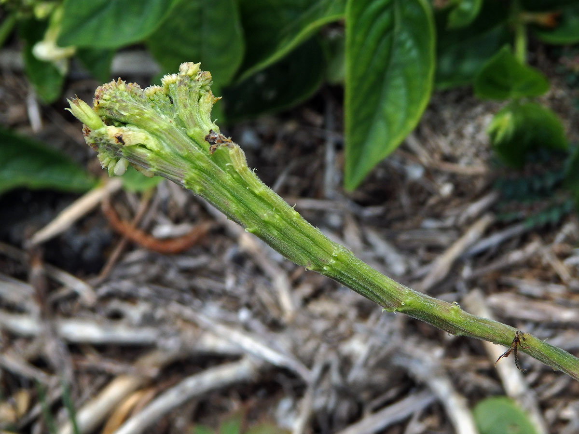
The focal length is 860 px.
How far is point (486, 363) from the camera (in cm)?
27.6
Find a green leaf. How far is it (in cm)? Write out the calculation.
Position in the image: (277, 84)
Endpoints: (226, 113), (323, 58)
Size in pixels = sqrt((323 - 226)^2 + (113 - 58)^2) = 112 px
True size: about 3.9 cm
Depth = focal length * true size / size in pixels = 860 * 3.9 / 112 = 29.9 cm
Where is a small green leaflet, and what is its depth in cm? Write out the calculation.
Position in the image: (509, 78)
Endpoints: (475, 76), (548, 81)
Size in pixels = sqrt((548 - 475)^2 + (81 - 76)^2) = 73 px
True size: about 2.2 cm
Depth = focal length * true size / size in pixels = 860 * 2.2 / 73 = 25.9 cm
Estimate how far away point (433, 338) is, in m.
0.282
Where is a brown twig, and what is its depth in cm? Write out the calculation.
Position in the image: (151, 239)
Endpoints: (109, 223), (197, 242)
Size in pixels = sqrt((197 - 109)^2 + (242 - 223)^2) = 90 px
True size: about 3.2 cm
Depth = focal length * true size / size in pixels = 860 * 3.2 / 90 = 30.6 cm
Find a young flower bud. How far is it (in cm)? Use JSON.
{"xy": [85, 114], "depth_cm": 17.3}
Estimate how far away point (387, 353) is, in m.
0.277
